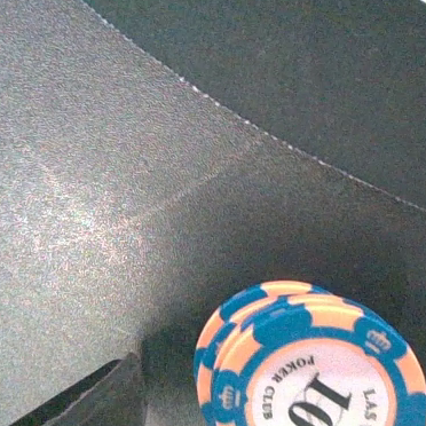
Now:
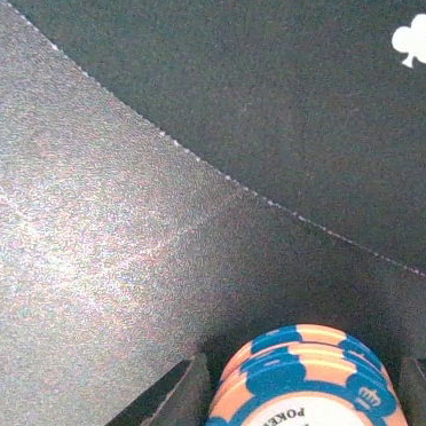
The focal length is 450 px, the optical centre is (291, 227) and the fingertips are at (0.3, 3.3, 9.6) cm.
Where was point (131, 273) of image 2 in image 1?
[152, 224]
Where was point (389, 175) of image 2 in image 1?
[410, 116]
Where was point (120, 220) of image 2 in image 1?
[141, 171]
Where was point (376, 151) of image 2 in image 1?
[396, 92]
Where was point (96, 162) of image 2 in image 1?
[117, 112]
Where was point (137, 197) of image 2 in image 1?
[157, 147]
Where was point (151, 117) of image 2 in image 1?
[171, 63]
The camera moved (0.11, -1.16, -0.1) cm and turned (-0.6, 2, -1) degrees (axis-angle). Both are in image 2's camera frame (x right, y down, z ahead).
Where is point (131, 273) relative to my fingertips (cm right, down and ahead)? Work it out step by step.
Same point in image 1: (152, 224)
Lens distortion: small
With the camera's turn undone = (152, 224) rotated by (0.6, -2, 1) degrees = (135, 217)
Shift in y = 217 - 273 = -56 px
Pixels from centre = 217 - 227 = -10 px
Depth = (focal length * move down - pixels from centre * move ahead) / shift = (450 * (-1.16) - (-10) * (-0.1)) / (-56) = (-522 - 1) / (-56) = -523 / (-56) = 9.3 cm
Right of the camera = (x - centre x) * depth / focal length = (131 - 291) * 9.3 / 450 = -3.3 cm
Down from the camera = (y - centre y) * depth / focal length = (273 - 227) * 9.3 / 450 = 1.0 cm
From the fingertips = (right, down, depth) - fingertips = (-3.3, 1.0, 9.3) - (0.3, 3.3, 9.6) = (-3.6, -2.3, -0.3) cm
Between the fingers? no
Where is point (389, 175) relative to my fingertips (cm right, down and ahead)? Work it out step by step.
Same point in image 1: (410, 116)
Lens distortion: small
With the camera's turn undone = (410, 116) rotated by (0.6, -2, 1) degrees = (396, 114)
Shift in y = 114 - 175 = -61 px
Pixels from centre = 114 - 227 = -113 px
Depth = (focal length * move down - pixels from centre * move ahead) / shift = (450 * (-1.16) - (-113) * (-0.1)) / (-61) = (-522 - 11.3) / (-61) = -533.3 / (-61) = 8.7 cm
Right of the camera = (x - centre x) * depth / focal length = (389 - 291) * 8.7 / 450 = 1.9 cm
Down from the camera = (y - centre y) * depth / focal length = (175 - 227) * 8.7 / 450 = -1.0 cm
From the fingertips = (right, down, depth) - fingertips = (1.9, -1.0, 8.7) - (0.3, 3.3, 9.6) = (1.6, -4.3, -0.9) cm
Between the fingers? no
